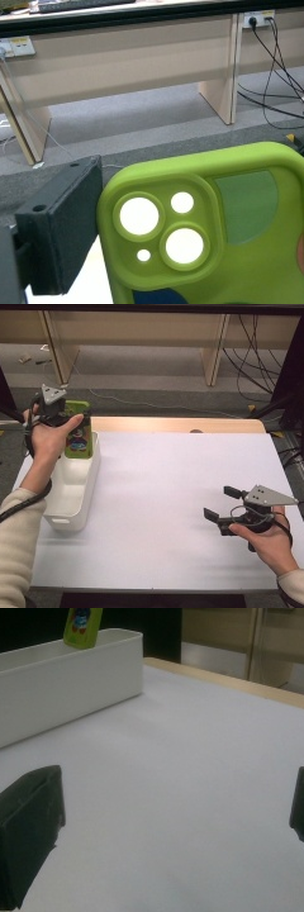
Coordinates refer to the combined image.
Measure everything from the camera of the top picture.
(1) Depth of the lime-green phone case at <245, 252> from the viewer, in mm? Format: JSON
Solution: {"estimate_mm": 90}
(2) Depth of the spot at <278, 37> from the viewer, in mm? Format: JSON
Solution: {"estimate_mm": 1461}
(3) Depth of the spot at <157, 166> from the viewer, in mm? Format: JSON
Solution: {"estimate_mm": 91}
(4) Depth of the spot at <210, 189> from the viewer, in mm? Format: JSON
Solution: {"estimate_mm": 86}
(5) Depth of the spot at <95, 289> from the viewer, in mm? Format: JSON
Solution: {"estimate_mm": 294}
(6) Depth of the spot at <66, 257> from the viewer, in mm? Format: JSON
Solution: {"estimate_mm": 75}
